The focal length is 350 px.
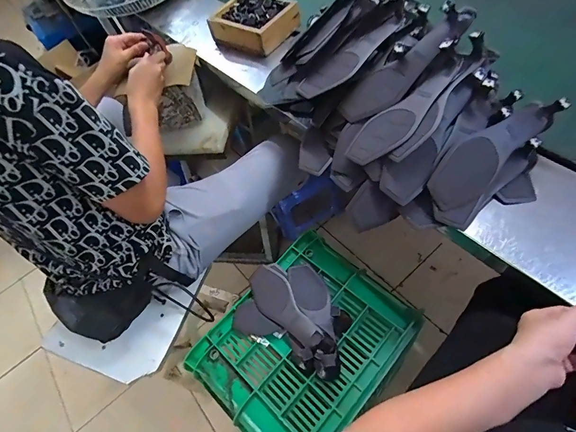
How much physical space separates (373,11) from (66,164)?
1.838ft

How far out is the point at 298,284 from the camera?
0.726 m

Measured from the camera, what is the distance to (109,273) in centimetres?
63.4

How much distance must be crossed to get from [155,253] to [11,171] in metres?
0.282

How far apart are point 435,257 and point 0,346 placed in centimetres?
170.8

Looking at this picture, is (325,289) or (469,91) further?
(325,289)

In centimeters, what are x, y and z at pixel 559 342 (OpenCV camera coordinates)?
(29.1, 13.6, 37.2)

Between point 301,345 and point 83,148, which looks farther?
point 301,345

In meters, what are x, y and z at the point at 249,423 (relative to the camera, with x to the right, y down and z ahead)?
(-0.071, 0.387, 0.647)

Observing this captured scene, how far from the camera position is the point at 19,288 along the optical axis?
1.479 m

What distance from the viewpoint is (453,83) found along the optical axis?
1.682 feet

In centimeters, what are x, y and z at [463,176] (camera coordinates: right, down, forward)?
(25.5, -5.7, 50.5)

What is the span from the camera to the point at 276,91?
71.5cm

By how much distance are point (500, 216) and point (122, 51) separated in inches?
33.89

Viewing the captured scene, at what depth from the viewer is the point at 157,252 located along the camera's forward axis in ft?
2.223

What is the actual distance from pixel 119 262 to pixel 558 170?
0.735 meters

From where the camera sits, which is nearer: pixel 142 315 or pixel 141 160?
pixel 141 160

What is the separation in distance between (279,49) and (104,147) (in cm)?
58.3

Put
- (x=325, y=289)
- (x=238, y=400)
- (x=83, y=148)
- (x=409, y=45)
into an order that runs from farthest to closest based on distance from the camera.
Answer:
(x=325, y=289)
(x=238, y=400)
(x=409, y=45)
(x=83, y=148)

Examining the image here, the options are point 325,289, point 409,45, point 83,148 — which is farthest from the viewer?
point 325,289

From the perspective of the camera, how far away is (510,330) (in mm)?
511

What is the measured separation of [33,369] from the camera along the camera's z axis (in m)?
1.278

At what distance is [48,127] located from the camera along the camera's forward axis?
0.431m
